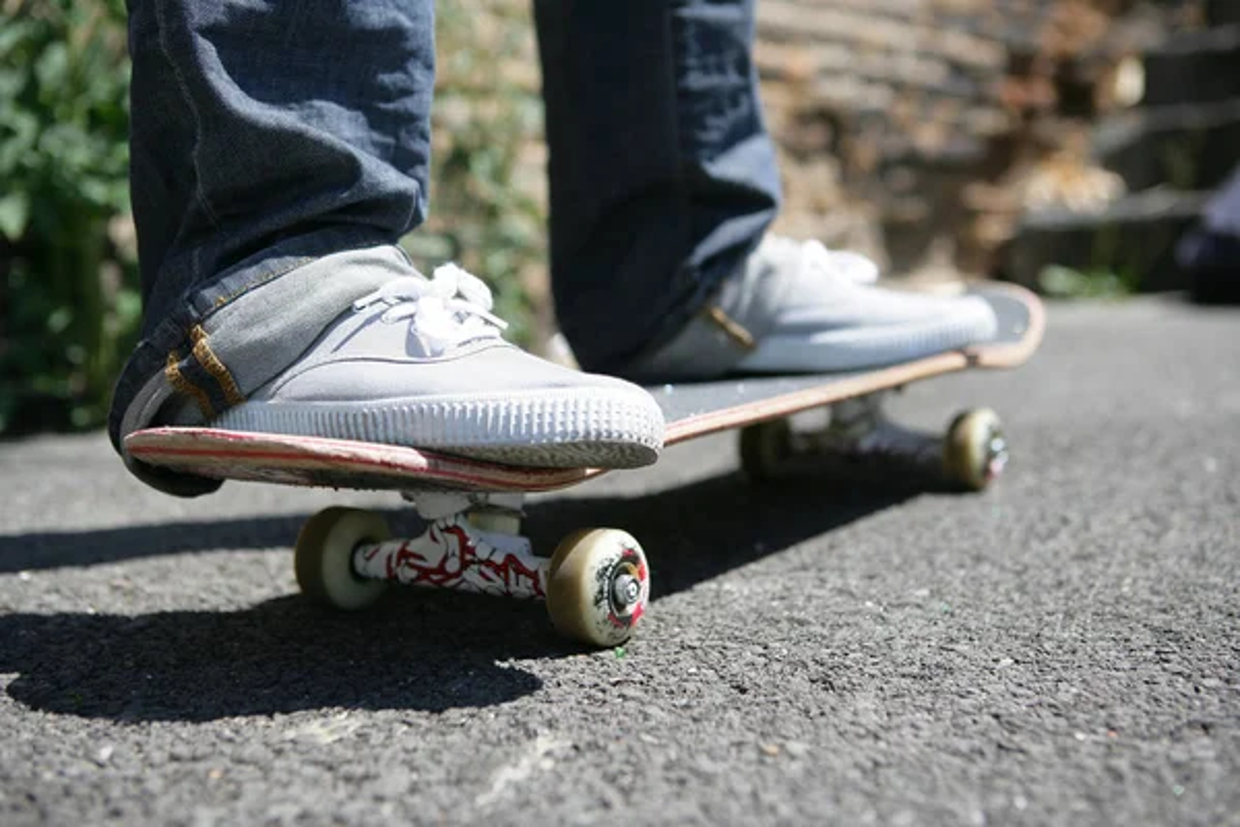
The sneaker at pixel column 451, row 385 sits 94.6 cm from the camera.
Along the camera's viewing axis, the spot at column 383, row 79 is 100.0 cm out.
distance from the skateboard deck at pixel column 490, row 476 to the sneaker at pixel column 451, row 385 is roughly 5.0 cm
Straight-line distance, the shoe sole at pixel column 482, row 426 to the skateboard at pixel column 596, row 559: 9.2 cm.
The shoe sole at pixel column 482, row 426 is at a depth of 92.7 cm.
